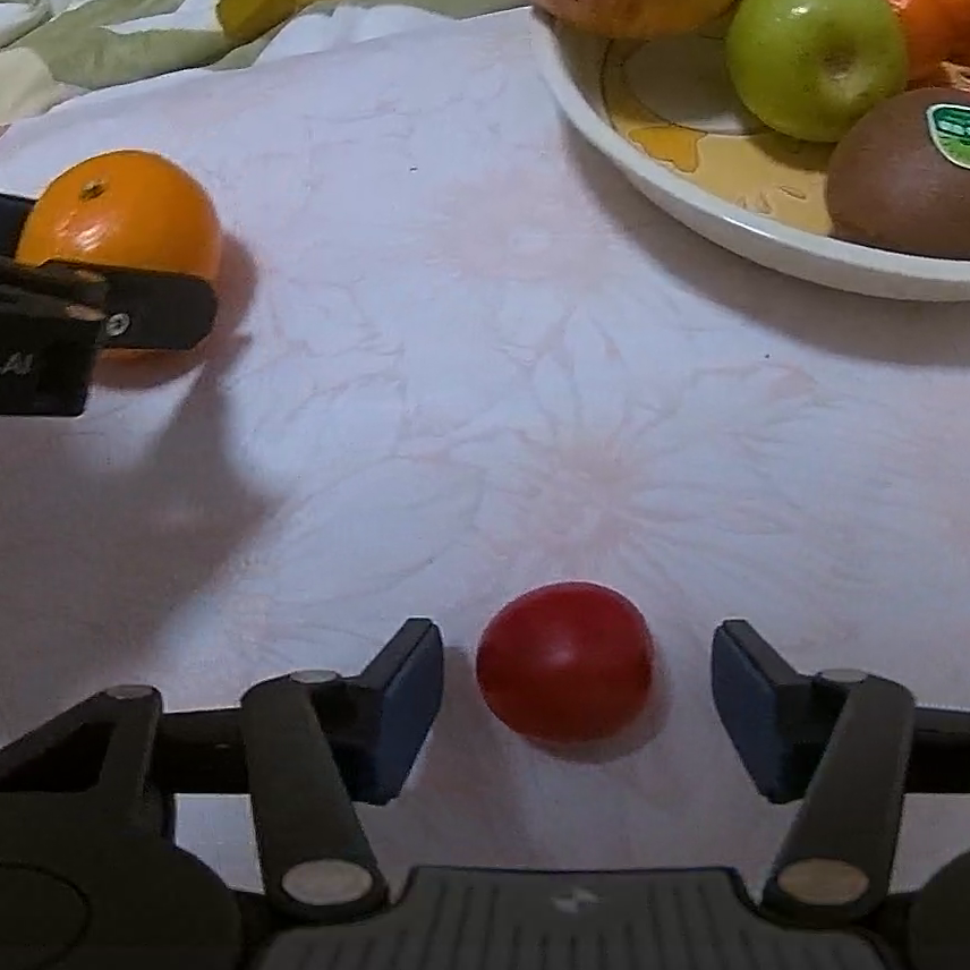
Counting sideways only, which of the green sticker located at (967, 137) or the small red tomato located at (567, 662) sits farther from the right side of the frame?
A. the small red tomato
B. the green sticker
A
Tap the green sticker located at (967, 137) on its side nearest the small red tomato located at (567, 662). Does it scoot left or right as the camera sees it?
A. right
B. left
A
